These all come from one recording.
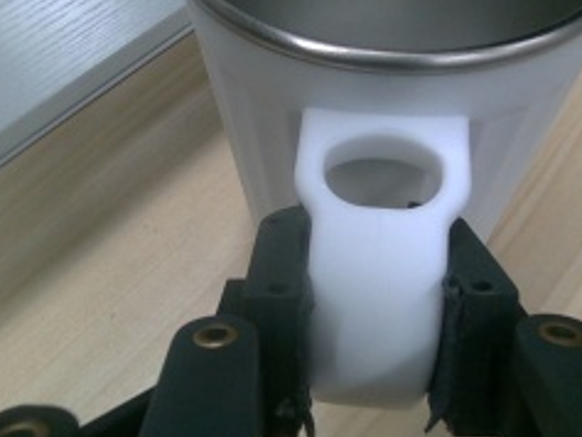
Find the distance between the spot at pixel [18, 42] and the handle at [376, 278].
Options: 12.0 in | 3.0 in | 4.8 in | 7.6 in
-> 7.6 in
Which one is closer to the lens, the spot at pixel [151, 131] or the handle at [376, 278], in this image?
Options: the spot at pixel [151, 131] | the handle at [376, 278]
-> the handle at [376, 278]
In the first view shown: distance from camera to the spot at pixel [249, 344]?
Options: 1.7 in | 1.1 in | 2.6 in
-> 2.6 in
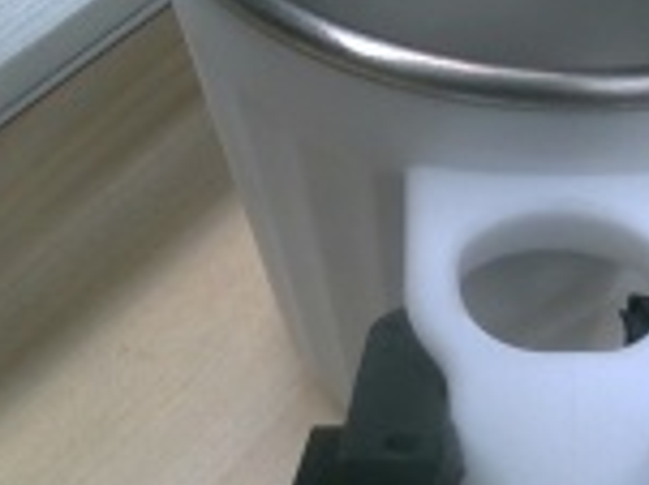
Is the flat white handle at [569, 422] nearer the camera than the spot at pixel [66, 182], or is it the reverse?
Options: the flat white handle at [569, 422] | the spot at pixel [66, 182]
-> the flat white handle at [569, 422]
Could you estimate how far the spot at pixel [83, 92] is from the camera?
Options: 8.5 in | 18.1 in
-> 8.5 in
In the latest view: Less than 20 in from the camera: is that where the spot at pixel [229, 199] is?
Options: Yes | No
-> Yes
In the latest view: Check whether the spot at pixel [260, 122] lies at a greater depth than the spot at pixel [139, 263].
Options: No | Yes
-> No
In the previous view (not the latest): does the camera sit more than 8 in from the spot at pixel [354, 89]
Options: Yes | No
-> No
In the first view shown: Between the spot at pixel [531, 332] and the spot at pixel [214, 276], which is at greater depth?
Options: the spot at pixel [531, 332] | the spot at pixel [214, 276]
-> the spot at pixel [214, 276]
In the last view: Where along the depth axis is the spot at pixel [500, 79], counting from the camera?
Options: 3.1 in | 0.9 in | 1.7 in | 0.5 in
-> 3.1 in
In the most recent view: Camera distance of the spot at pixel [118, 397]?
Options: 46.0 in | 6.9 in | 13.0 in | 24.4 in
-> 6.9 in
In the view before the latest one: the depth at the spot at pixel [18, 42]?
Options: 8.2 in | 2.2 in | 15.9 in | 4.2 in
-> 8.2 in
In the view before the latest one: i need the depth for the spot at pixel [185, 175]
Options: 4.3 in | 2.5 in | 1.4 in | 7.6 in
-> 7.6 in
